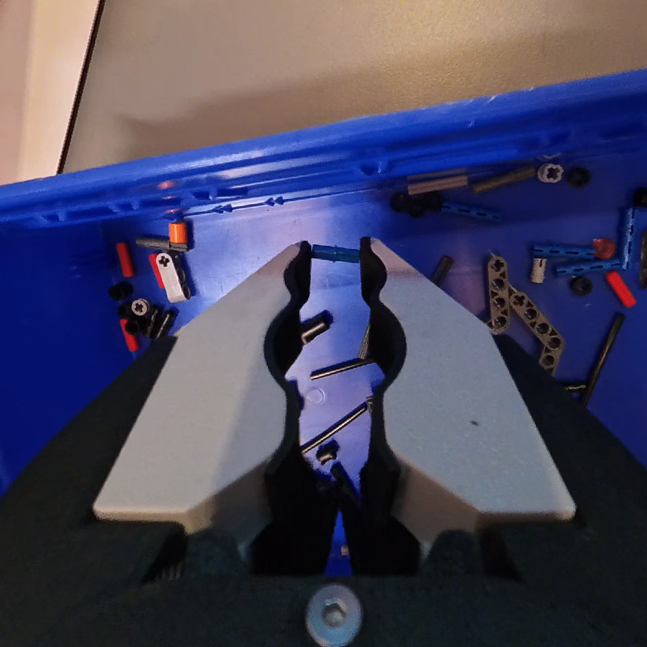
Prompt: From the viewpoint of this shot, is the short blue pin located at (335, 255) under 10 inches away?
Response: yes

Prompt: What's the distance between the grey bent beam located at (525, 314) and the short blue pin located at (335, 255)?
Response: As the crow flies, the grey bent beam located at (525, 314) to the short blue pin located at (335, 255) is 3.4 inches.

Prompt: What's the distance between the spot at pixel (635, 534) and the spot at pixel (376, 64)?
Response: Between the spot at pixel (635, 534) and the spot at pixel (376, 64), the distance is 6.9 inches.

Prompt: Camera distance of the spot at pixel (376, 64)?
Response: Looking through the camera, the spot at pixel (376, 64) is about 7.0 inches away.

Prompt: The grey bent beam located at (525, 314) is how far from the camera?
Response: Measured from the camera, the grey bent beam located at (525, 314) is 7.5 inches away.

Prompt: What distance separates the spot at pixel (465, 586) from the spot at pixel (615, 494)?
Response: The distance from the spot at pixel (465, 586) to the spot at pixel (615, 494) is 1.1 inches.

